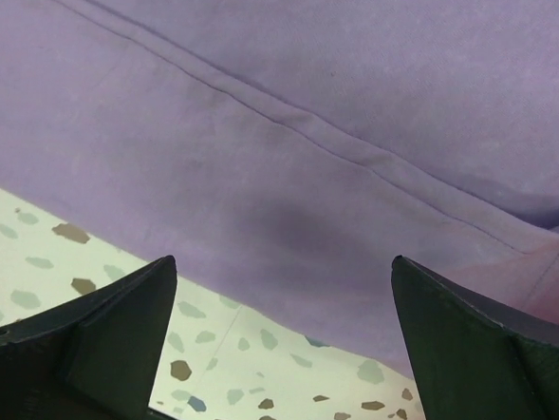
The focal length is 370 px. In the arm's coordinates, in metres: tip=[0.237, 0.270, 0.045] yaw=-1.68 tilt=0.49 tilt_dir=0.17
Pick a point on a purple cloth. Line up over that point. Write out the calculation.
Purple cloth: pixel (284, 139)
Going straight down, the gripper lands at: (294, 229)
Gap right in the image ≈ -0.005 m
Gap up in the image ≈ 0.045 m
Image right, in the arm's axes = (cos(yaw), sin(yaw)) = (cos(-1.68), sin(-1.68)) = (-0.109, -0.994)
Image up, in the arm's axes = (-sin(yaw), cos(yaw)) = (0.994, -0.109)
Move = gap right · image right + gap up · image up = -0.005 · (-0.109, -0.994) + 0.045 · (0.994, -0.109) = (0.045, 0.000) m
Target = tip + move = (0.237, 0.270) + (0.045, 0.000) = (0.282, 0.270) m
Distance to move = √(0.045² + 0.000²) = 0.045 m
Lined up before moving (within 0.02 m)? 0.045 ≥ 0.02, so no
